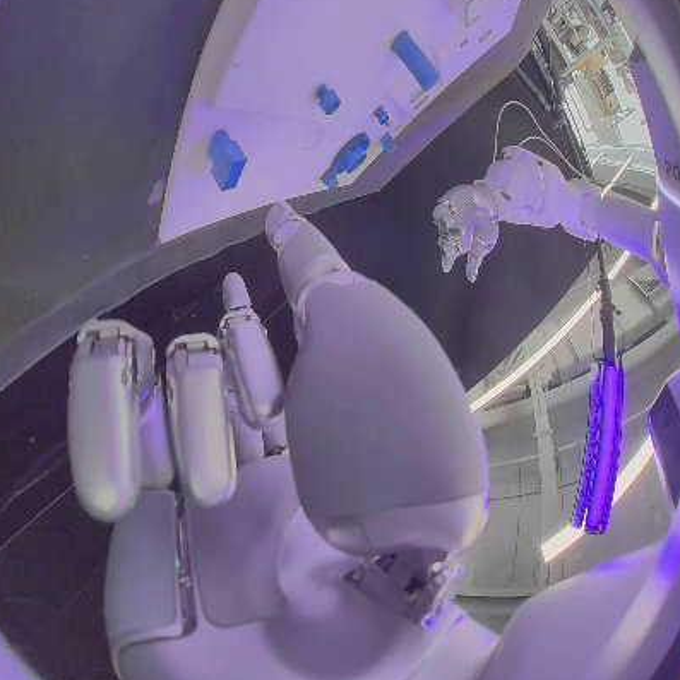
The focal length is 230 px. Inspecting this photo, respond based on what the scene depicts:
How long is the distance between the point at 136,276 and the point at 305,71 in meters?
0.20

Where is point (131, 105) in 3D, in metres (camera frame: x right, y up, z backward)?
(-0.090, 0.084, -0.052)

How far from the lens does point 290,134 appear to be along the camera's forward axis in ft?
0.52

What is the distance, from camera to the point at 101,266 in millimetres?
110

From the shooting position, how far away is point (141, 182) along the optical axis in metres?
0.09

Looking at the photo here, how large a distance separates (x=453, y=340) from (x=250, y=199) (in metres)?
1.19

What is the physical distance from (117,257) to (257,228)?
8.03 inches

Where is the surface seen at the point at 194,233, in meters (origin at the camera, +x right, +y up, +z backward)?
(-0.139, 0.082, -0.184)

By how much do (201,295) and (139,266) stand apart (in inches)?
21.95

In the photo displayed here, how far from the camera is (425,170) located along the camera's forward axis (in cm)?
80.4

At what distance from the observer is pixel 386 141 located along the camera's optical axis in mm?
316

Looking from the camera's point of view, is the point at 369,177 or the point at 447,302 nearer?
the point at 369,177

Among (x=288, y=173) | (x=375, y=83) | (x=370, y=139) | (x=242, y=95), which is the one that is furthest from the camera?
(x=370, y=139)

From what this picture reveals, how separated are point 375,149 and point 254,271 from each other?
612mm

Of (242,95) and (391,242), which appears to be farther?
(391,242)

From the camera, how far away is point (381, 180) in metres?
0.68

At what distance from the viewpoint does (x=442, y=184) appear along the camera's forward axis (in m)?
0.80

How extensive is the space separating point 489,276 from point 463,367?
418mm

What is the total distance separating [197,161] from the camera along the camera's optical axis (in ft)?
0.37

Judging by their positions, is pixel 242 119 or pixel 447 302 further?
pixel 447 302

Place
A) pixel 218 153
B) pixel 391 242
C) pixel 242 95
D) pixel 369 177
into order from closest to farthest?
pixel 242 95 < pixel 218 153 < pixel 369 177 < pixel 391 242

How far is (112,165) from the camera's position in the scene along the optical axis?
0.07m

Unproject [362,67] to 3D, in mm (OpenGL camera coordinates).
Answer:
(23, 154, -119)
